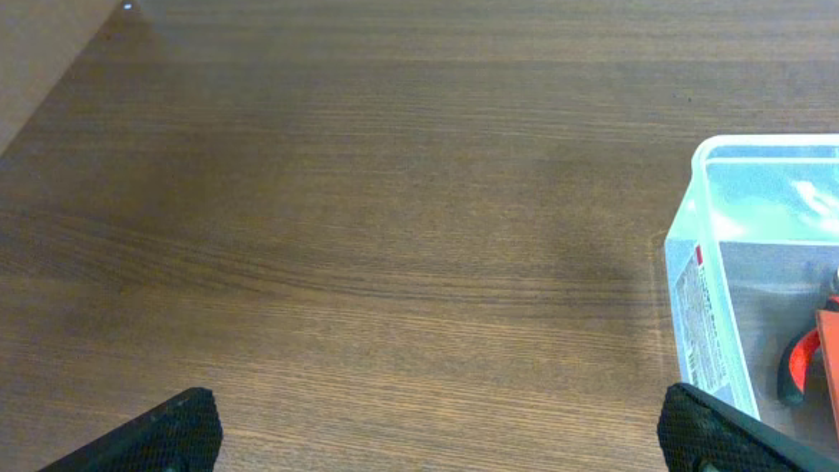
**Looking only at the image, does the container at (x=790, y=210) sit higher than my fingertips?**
yes

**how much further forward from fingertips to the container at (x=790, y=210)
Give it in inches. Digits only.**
8.5

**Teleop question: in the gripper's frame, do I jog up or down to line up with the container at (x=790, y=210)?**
down

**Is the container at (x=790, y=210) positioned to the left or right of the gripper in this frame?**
right

